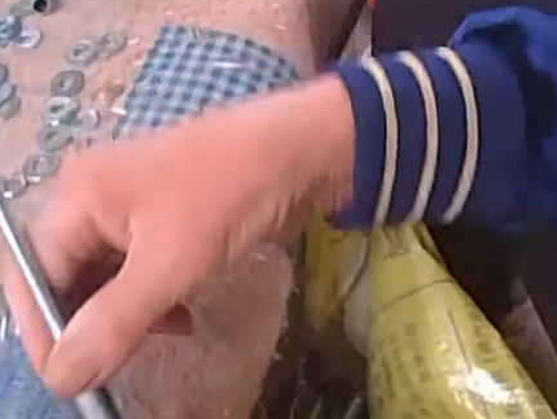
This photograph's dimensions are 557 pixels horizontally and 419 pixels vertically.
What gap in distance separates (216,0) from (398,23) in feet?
0.42

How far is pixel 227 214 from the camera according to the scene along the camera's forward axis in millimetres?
266

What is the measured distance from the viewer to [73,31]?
1.542 feet

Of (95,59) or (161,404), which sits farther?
(95,59)

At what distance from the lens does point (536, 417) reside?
422mm

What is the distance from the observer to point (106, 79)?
0.44m

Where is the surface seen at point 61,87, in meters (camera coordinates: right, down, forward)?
(-0.118, -0.066, 0.443)

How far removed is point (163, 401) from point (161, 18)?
8.90 inches

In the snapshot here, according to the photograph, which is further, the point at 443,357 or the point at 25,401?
the point at 443,357

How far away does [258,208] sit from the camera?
0.885 feet

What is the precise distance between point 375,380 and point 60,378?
0.869ft

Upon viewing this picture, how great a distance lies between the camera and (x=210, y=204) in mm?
266

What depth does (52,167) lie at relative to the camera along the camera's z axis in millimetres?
410

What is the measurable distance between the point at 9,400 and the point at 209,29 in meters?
0.23

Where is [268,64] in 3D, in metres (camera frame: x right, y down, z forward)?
(-0.005, -0.079, 0.448)

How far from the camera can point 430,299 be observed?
18.29 inches

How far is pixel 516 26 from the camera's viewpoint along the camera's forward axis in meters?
0.31

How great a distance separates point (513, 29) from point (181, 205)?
0.14m

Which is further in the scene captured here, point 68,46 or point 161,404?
point 68,46

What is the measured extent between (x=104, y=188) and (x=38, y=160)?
0.15 meters

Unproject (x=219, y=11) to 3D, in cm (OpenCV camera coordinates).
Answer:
(-3.4, -11.3, 46.5)
